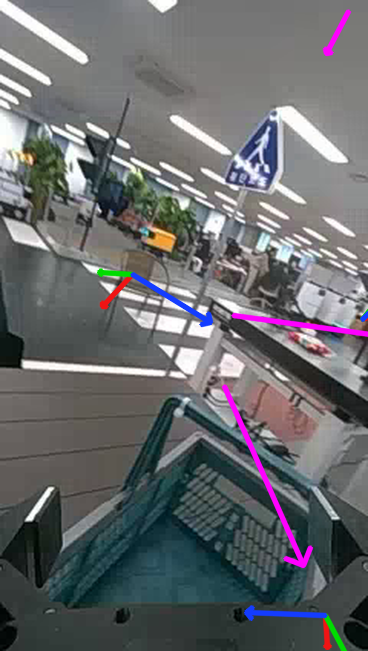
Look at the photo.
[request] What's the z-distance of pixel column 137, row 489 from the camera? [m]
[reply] The distance between the lens and pixel column 137, row 489 is 0.34 metres.
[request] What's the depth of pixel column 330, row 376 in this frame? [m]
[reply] The camera's distance to pixel column 330, row 376 comes out to 1.48 metres.
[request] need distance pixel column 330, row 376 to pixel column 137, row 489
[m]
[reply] The estimated distance from pixel column 137, row 489 to pixel column 330, row 376 is 1.33 metres.
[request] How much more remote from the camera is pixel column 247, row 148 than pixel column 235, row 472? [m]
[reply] Pixel column 247, row 148 sits deeper in the scene than pixel column 235, row 472, by 1.72 metres.
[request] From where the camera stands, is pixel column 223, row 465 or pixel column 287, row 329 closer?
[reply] Comparing how far pixel column 223, row 465 and pixel column 287, row 329 are from the camera, the nearer is pixel column 223, row 465.
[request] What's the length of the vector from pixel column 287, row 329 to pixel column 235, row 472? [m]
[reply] The direct distance between pixel column 287, row 329 and pixel column 235, row 472 works out to 1.76 metres.
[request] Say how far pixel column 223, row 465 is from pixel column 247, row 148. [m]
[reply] The distance separating pixel column 223, row 465 and pixel column 247, row 148 is roughly 2.21 metres.
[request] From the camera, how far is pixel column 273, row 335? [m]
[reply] In camera coordinates, pixel column 273, row 335 has a depth of 1.85 metres.
